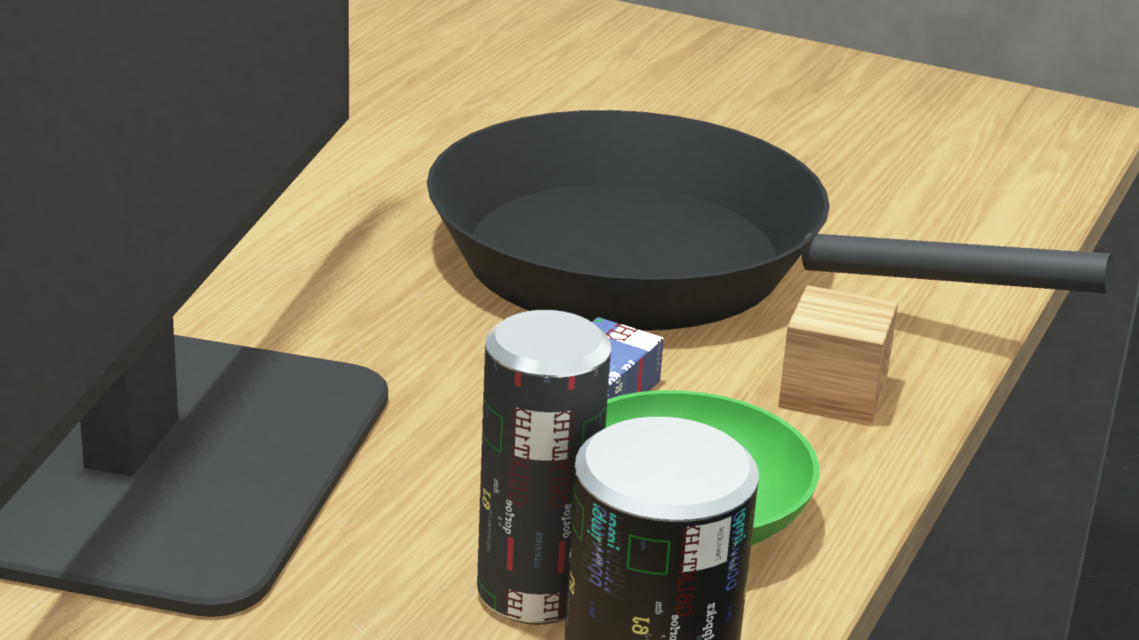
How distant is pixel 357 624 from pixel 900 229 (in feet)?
1.723

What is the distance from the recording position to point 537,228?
1.224 m

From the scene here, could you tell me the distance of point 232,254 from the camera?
118.0cm

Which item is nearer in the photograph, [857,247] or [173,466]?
[173,466]

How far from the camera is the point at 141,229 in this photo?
0.889 meters

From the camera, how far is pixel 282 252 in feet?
3.890

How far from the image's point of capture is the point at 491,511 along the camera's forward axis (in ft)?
2.813

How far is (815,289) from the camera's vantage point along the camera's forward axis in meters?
1.069

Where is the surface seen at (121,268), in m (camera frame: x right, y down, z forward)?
(-0.197, -0.022, 0.873)

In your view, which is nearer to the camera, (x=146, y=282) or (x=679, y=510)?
(x=679, y=510)

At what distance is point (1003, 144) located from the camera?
4.555ft

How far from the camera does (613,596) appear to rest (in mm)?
792

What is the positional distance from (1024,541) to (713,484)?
939mm

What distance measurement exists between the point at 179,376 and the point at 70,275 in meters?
0.215

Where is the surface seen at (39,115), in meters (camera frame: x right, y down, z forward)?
(-0.206, -0.080, 0.774)

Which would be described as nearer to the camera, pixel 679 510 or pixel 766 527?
pixel 679 510

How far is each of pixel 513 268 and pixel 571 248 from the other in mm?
102

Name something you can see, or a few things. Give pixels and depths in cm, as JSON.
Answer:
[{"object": "block", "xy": [837, 355], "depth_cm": 103.0}]
